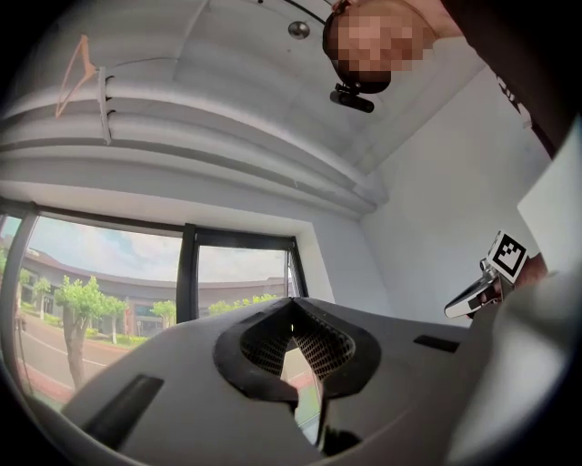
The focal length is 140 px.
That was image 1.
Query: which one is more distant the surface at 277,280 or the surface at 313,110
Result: surface at 313,110
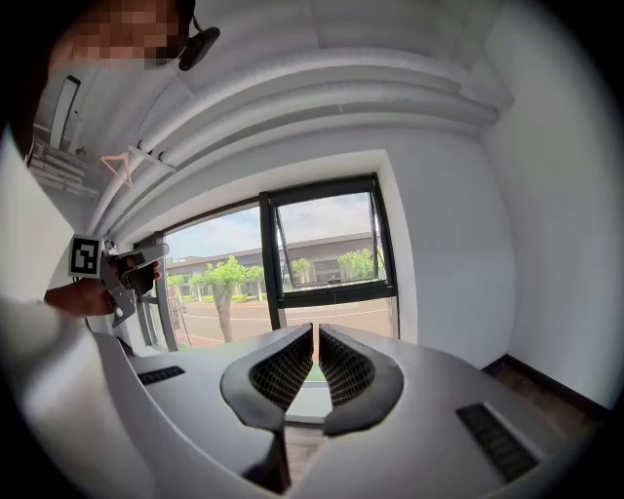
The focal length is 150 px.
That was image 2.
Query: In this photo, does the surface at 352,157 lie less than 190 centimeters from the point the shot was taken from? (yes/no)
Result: Yes.
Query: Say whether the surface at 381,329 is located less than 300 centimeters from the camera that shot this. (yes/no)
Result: Yes.
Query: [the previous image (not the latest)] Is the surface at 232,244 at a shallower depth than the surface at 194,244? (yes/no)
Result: No.
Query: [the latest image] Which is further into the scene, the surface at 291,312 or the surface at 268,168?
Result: surface at 291,312
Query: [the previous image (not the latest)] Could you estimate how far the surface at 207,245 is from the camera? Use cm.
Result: 88.0
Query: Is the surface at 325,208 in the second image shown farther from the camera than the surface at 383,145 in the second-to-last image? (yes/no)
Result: No.
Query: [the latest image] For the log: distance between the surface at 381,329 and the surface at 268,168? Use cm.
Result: 143.6
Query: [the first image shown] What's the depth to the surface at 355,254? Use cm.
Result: 132.9
